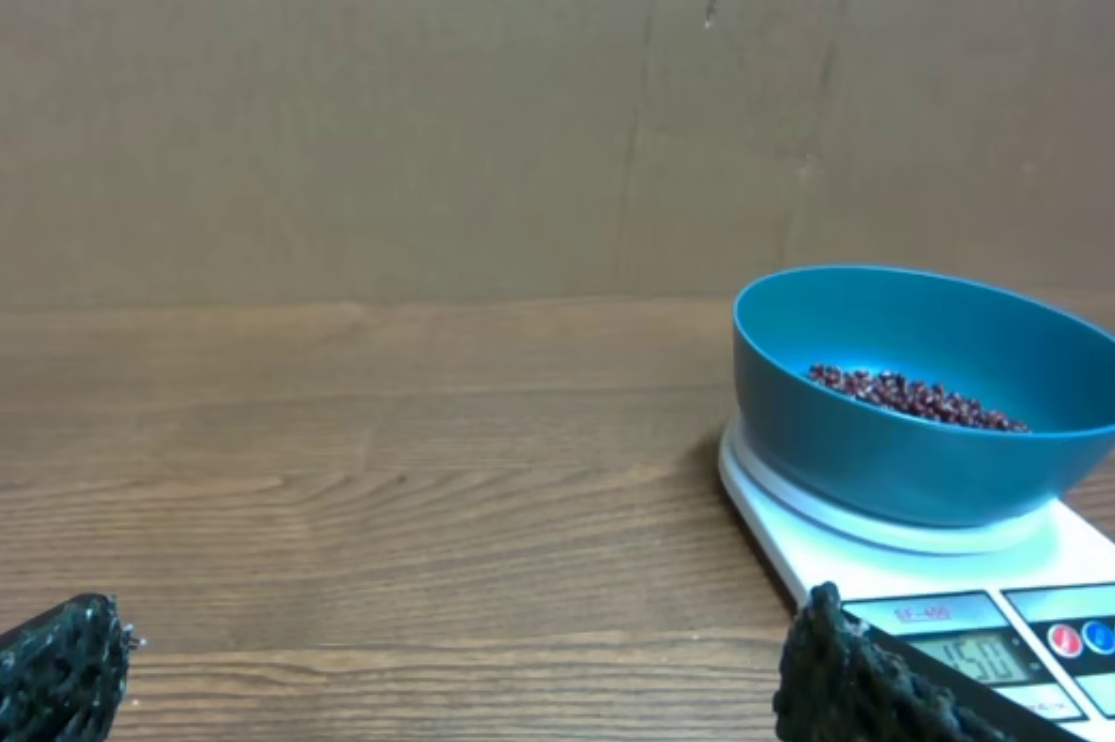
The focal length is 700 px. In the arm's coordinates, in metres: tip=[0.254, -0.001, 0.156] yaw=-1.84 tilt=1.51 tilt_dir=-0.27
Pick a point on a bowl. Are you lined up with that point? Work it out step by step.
Bowl: at (950, 331)
Spot straight below the gripper: below the image
Offset right in the image ≈ 0.268 m
Offset up in the image ≈ 0.278 m
Image right, in the arm's axes = (cos(yaw), sin(yaw)) = (cos(-1.84), sin(-1.84)) = (-0.266, -0.964)
Image up, in the arm's axes = (-sin(yaw), cos(yaw)) = (0.964, -0.266)
Move = offset right × image right + offset up × image up = 0.268 × (-0.266, -0.964) + 0.278 × (0.964, -0.266) = (0.197, -0.332) m
New position = tip + move = (0.254, -0.001) + (0.197, -0.332) = (0.451, -0.333) m
Length of the move = √(0.197² + (-0.332)²) = 0.386 m
Lined up (within 0.02 m)? 0.386 ≥ 0.02, so no
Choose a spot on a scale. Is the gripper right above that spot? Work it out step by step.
Scale: at (1013, 597)
Spot straight below the gripper: below the image
Offset right in the image ≈ 0.232 m
Offset up in the image ≈ 0.142 m
Image right, in the arm's axes = (cos(yaw), sin(yaw)) = (cos(-1.84), sin(-1.84)) = (-0.266, -0.964)
Image up, in the arm's axes = (-sin(yaw), cos(yaw)) = (0.964, -0.266)
Move = offset right × image right + offset up × image up = 0.232 × (-0.266, -0.964) + 0.142 × (0.964, -0.266) = (0.075, -0.261) m
New position = tip + move = (0.254, -0.001) + (0.075, -0.261) = (0.329, -0.262) m
Length of the move = √(0.075² + (-0.261)²) = 0.272 m
Lined up (within 0.02 m)? 0.272 ≥ 0.02, so no
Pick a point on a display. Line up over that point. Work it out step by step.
Display: at (974, 653)
Spot straight below the gripper: below the image
Offset right in the image ≈ 0.202 m
Offset up in the image ≈ 0.117 m
Image right, in the arm's axes = (cos(yaw), sin(yaw)) = (cos(-1.84), sin(-1.84)) = (-0.266, -0.964)
Image up, in the arm's axes = (-sin(yaw), cos(yaw)) = (0.964, -0.266)
Move = offset right × image right + offset up × image up = 0.202 × (-0.266, -0.964) + 0.117 × (0.964, -0.266) = (0.059, -0.226) m
New position = tip + move = (0.254, -0.001) + (0.059, -0.226) = (0.313, -0.227) m
Length of the move = √(0.059² + (-0.226)²) = 0.234 m
Already lined up (within 0.02 m)? 0.234 ≥ 0.02, so no
